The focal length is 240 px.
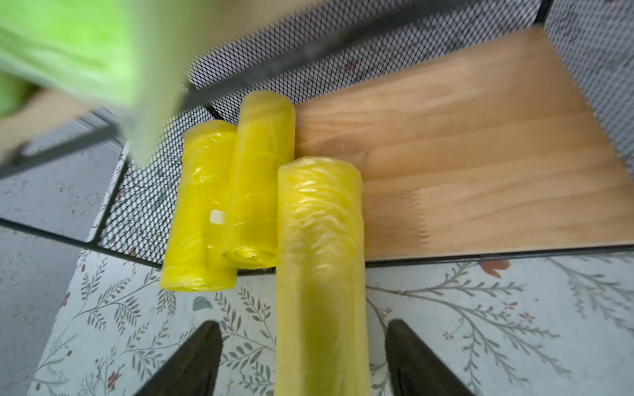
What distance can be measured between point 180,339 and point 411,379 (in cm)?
19.6

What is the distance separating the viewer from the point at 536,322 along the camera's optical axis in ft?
0.424

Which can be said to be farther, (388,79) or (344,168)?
(388,79)

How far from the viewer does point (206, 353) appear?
0.087 meters

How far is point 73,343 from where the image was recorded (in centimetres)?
24.6

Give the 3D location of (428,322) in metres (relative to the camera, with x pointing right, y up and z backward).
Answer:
(0.064, -0.068, -0.145)

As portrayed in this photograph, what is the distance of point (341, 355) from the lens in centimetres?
11.5

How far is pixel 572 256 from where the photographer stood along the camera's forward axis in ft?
0.444

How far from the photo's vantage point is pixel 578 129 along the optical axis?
0.145 meters

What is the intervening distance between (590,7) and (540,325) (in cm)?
21.6

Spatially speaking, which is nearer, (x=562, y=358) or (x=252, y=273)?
(x=562, y=358)

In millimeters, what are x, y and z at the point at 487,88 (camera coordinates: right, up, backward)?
(119, 72, -174)

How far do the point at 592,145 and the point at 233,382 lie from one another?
0.857 ft

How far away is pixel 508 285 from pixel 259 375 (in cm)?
16.4

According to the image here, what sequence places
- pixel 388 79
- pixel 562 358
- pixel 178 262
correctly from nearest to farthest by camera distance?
pixel 562 358
pixel 178 262
pixel 388 79

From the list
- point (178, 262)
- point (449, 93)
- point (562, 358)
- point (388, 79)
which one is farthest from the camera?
point (388, 79)

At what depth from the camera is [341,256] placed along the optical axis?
0.127 metres

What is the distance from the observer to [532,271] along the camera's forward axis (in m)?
0.137

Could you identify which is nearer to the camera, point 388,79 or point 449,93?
point 449,93

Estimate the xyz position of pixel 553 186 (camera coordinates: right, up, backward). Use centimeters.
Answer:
(13.0, 0.6, -13.8)

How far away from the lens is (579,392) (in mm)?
116

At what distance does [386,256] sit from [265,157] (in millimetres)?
103

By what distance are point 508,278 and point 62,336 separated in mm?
414
